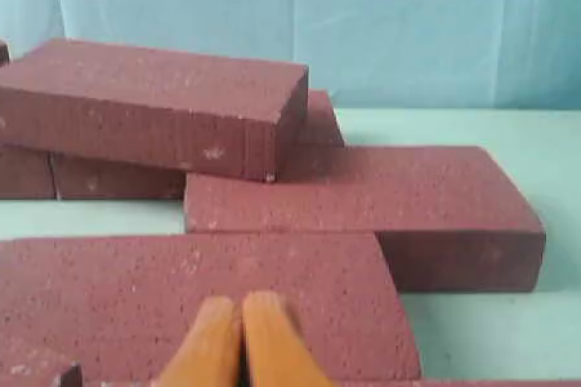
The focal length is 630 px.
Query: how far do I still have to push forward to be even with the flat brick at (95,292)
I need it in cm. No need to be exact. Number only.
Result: 21
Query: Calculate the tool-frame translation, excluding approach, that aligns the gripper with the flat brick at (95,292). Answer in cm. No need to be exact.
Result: left 8, down 11
